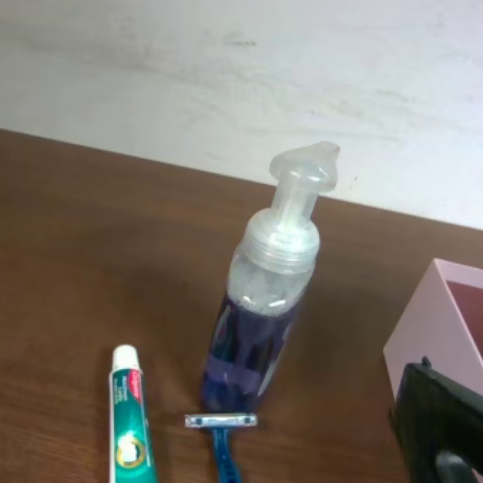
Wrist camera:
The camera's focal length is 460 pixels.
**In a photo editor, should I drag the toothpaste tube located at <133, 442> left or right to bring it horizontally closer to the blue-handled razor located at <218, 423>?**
right

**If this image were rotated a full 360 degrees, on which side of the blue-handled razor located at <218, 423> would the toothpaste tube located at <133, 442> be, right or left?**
left

